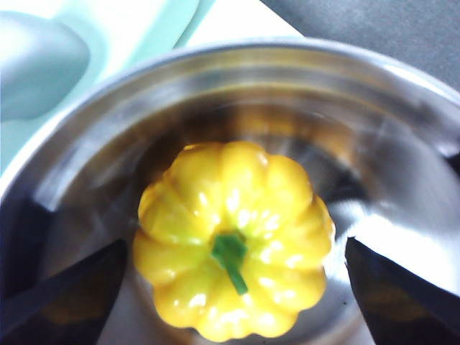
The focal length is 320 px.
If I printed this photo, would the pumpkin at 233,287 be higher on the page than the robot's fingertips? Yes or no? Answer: No
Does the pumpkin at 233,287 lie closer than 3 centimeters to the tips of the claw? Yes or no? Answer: Yes
